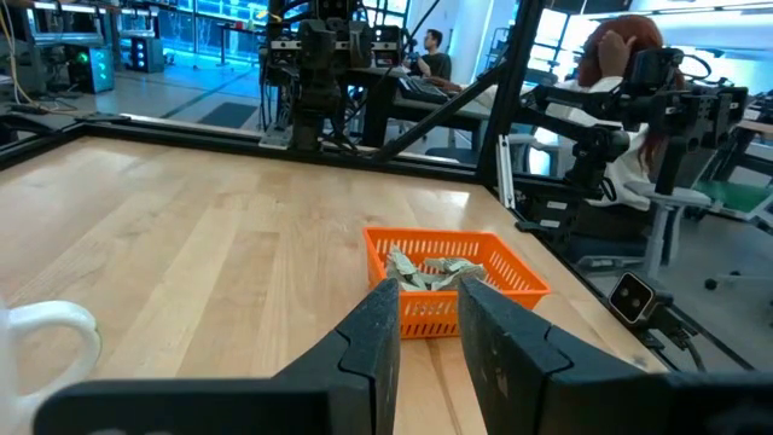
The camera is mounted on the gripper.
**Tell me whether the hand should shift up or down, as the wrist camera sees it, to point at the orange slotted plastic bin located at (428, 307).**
down

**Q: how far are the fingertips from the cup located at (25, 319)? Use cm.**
18.9

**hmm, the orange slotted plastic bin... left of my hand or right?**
right

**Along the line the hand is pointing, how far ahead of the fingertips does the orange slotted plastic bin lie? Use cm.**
17.7

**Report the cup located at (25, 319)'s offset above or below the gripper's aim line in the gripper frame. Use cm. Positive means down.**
4.7

